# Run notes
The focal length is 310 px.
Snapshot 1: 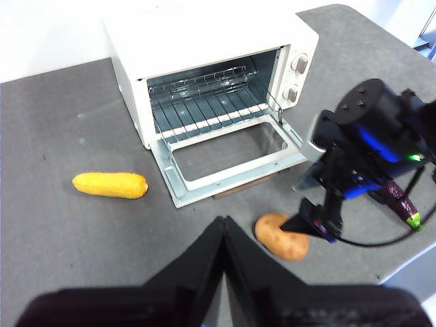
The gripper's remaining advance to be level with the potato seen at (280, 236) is 33.1 cm.
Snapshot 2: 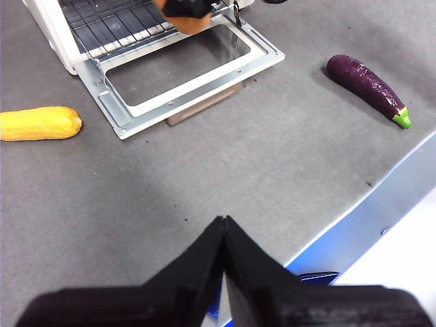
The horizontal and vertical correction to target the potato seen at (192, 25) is 4.1 cm left and 9.9 cm up.
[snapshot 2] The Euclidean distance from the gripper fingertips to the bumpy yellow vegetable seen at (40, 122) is 39.5 cm.
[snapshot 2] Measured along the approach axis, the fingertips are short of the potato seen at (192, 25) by 34.0 cm.
